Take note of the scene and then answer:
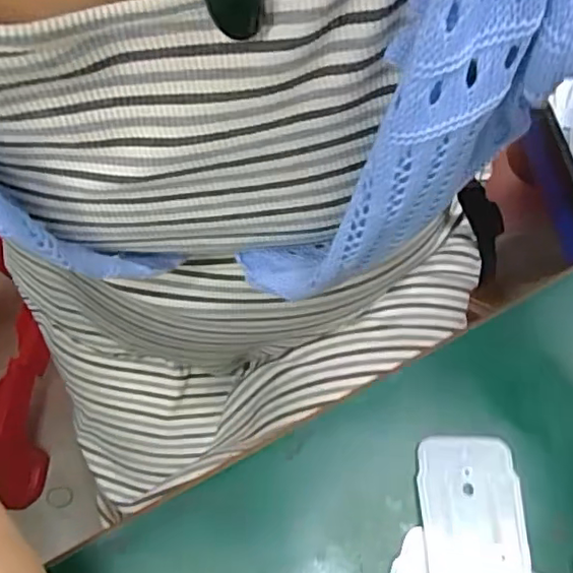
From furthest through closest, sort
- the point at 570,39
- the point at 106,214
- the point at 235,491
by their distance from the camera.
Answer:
the point at 235,491
the point at 106,214
the point at 570,39

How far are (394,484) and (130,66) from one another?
0.689ft

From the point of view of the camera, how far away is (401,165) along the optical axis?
19.5 cm

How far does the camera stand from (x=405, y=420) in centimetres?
29.6

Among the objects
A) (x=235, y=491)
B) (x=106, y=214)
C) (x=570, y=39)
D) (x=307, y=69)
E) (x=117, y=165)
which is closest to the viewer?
(x=570, y=39)

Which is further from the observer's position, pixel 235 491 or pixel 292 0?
pixel 235 491

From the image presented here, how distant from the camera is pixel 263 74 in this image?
192mm

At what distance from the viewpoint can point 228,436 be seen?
1.490ft

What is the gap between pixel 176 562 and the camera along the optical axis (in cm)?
26.8

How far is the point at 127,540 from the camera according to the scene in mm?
271

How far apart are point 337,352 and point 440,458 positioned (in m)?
0.13

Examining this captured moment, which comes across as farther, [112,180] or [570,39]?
[112,180]

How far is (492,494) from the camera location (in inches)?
10.75

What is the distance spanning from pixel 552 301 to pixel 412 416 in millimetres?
107

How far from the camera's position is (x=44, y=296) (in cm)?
43.6

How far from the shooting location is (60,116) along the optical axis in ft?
0.66

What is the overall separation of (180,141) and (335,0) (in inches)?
2.86

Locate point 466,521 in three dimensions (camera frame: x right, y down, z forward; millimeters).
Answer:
(80, 105, 269)

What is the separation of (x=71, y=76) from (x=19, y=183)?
6.4 cm

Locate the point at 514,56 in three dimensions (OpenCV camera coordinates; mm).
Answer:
(67, -67, 174)

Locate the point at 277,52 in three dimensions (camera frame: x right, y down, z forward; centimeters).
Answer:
(-0.3, -7.3, 18.5)

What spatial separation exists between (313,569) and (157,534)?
0.07 meters

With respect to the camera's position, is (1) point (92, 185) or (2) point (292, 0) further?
(1) point (92, 185)
